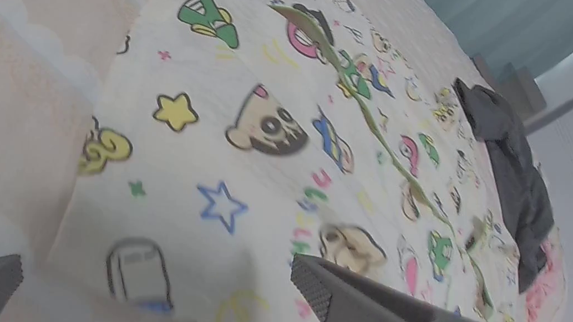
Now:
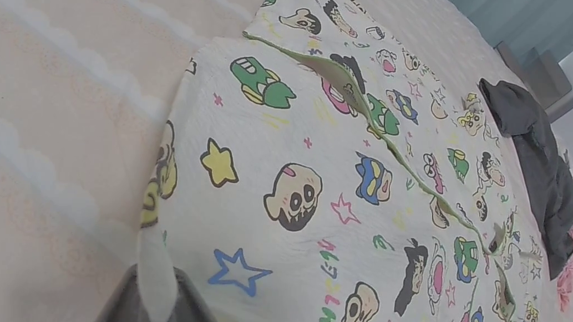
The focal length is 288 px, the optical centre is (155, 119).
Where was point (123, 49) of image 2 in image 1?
out of view
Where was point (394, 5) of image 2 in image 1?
out of view
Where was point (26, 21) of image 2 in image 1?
out of view
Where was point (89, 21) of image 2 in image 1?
out of view
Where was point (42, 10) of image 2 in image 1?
out of view
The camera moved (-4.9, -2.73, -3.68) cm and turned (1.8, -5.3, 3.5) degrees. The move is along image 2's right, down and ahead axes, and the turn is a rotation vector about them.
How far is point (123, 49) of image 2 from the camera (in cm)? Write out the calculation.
Match in image 1: out of view, so can't triangulate
Depth ≈ 20.5 cm
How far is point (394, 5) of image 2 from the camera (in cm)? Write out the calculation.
Match in image 1: out of view, so can't triangulate
Depth ≈ 43.9 cm
